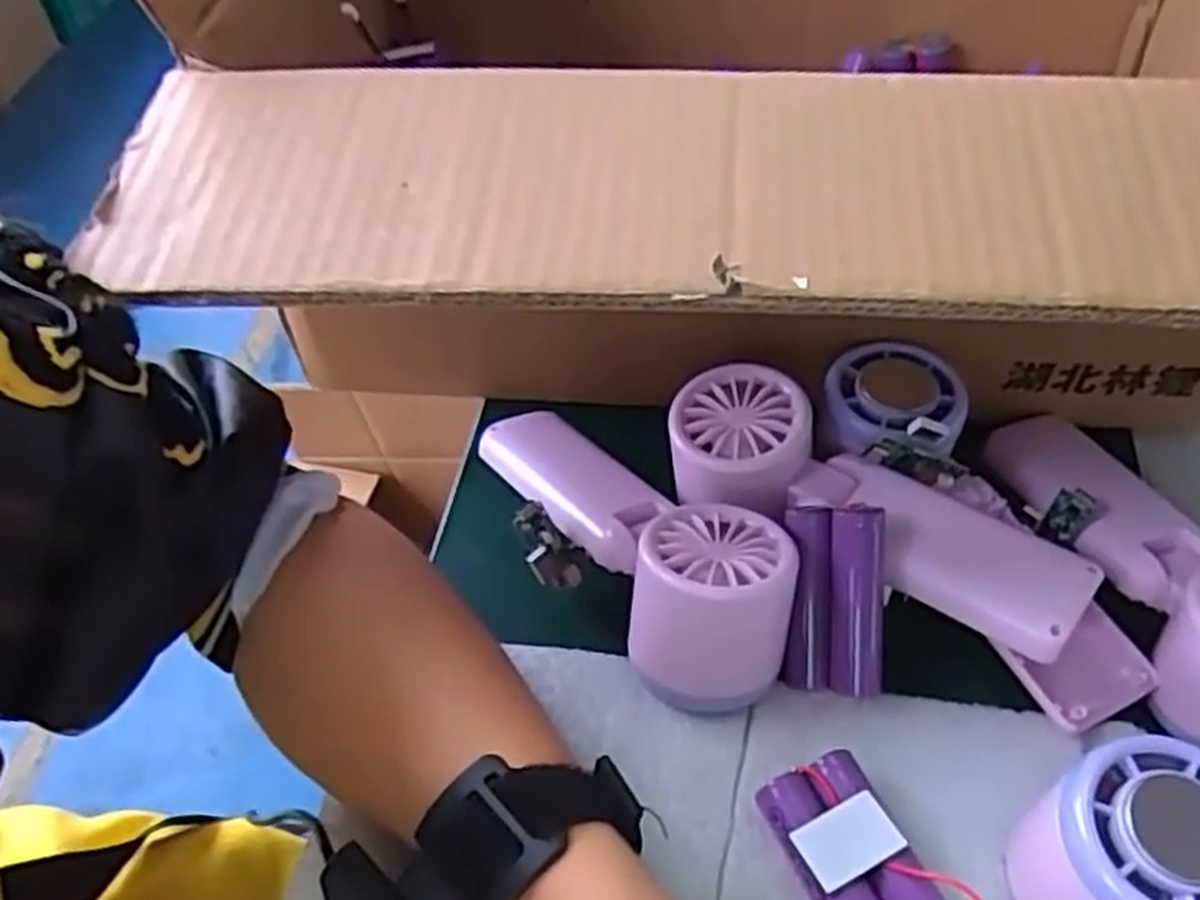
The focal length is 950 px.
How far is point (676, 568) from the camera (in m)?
0.33
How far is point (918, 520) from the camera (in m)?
0.33
